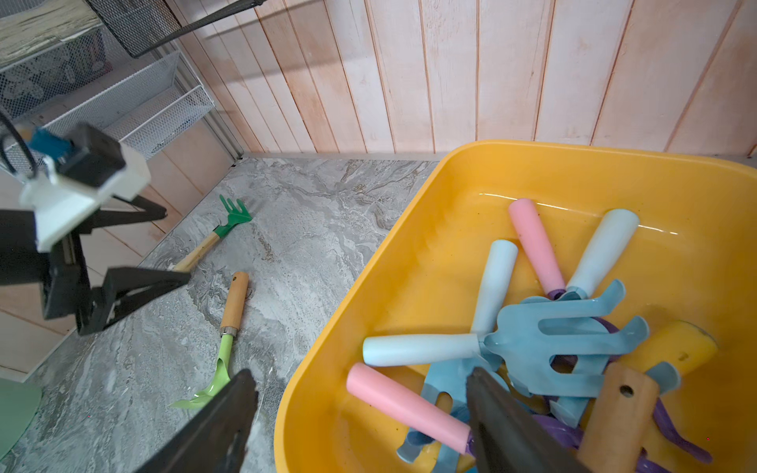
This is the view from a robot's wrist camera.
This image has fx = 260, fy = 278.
<question>Where the pink handle near (377, 390) is the reference, is the wooden handle near (621, 416) right or left of it in the photo?
A) left
B) right</question>
<answer>B)</answer>
<question>To move away from the pink handle near (377, 390), should the gripper go up or down in the image?
A) up
B) down</question>
<answer>A)</answer>
<question>Is 4 cm forward too far, in the sense that the gripper's fingertips would go past the pink handle near (377, 390)?
A) Yes
B) No</question>
<answer>B)</answer>
